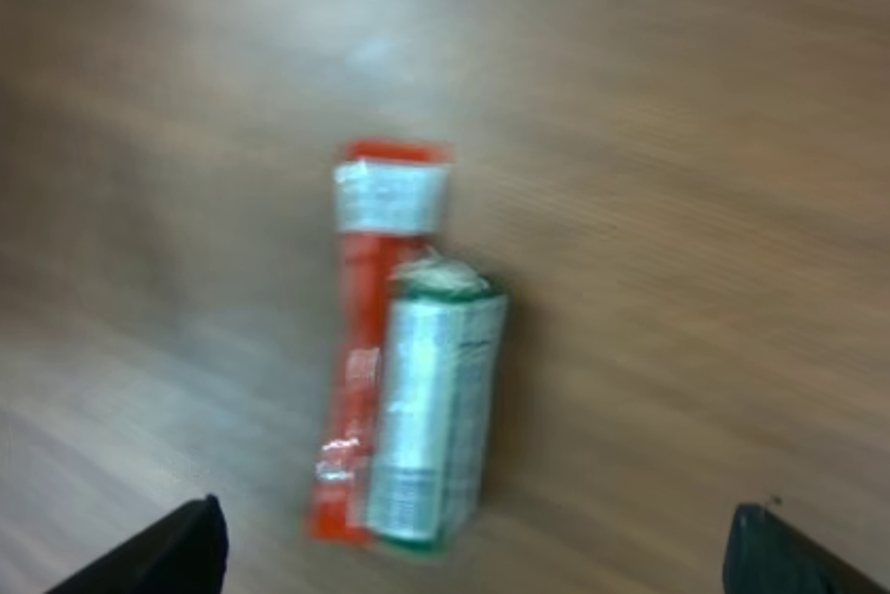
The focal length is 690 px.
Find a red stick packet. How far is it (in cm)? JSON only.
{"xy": [388, 175], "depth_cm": 25.2}
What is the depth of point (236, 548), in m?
0.299
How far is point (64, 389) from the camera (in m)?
0.322
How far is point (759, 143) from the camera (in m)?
0.218
